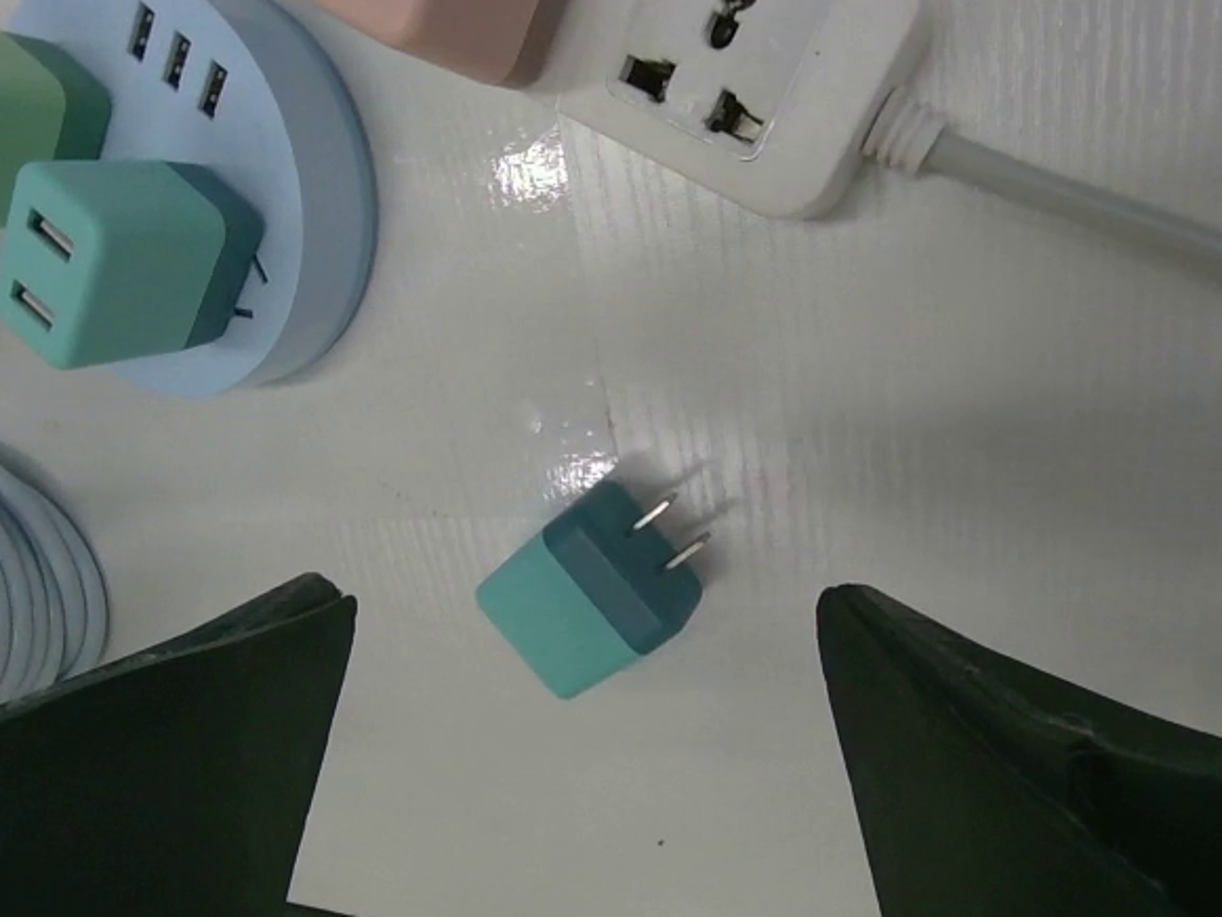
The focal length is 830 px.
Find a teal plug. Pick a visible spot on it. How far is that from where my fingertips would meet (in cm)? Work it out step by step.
Where the fingertips would meet: pixel (582, 601), depth ≈ 14.9 cm
Teal plug: pixel (598, 589), depth ≈ 19.9 cm
Ahead = object depth - fingertip depth = 19.9 - 14.9 = 5.0 cm
Right of the fingertips ≈ 0.3 cm
Down from the fingertips ≈ 0.3 cm
Straight-line distance = sqrt(ahead^2 + right^2 + down^2) = sqrt(5.0^2 + 0.3^2 + 0.3^2) = 5.0 cm
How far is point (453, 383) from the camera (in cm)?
22.8
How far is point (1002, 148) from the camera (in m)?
0.163
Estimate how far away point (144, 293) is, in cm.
17.9
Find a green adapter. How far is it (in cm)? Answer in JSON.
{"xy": [15, 104], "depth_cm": 18.4}
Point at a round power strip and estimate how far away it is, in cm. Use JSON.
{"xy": [219, 85], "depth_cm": 19.4}
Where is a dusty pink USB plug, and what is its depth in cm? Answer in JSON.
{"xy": [486, 41], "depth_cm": 13.9}
